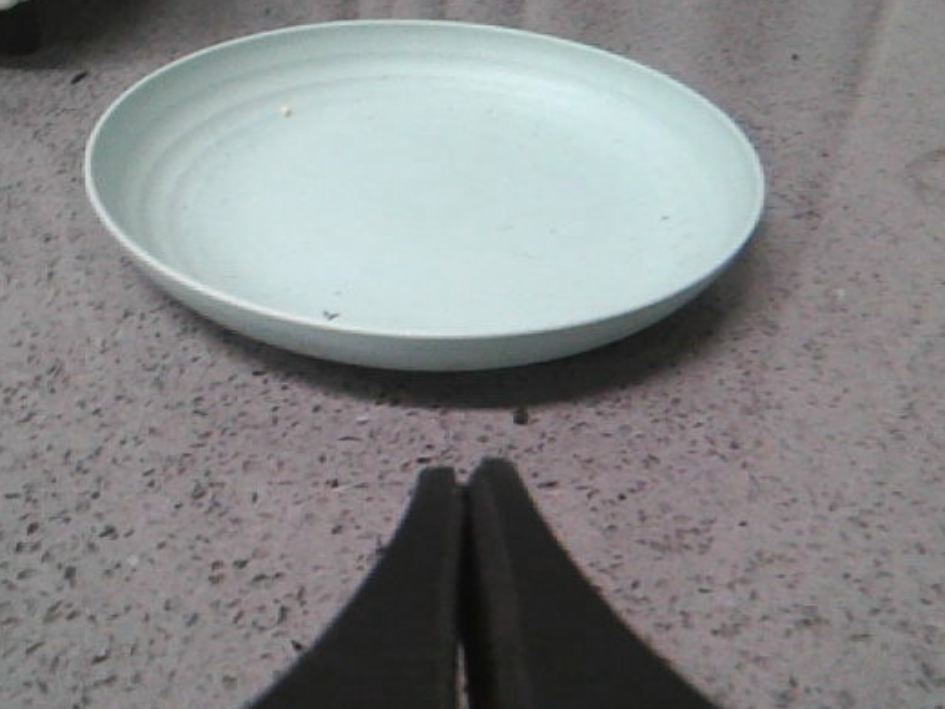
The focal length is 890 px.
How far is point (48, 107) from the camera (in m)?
0.333
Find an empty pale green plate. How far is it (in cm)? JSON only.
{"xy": [427, 182], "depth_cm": 29.8}
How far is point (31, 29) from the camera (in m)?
0.366
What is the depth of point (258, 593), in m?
0.172
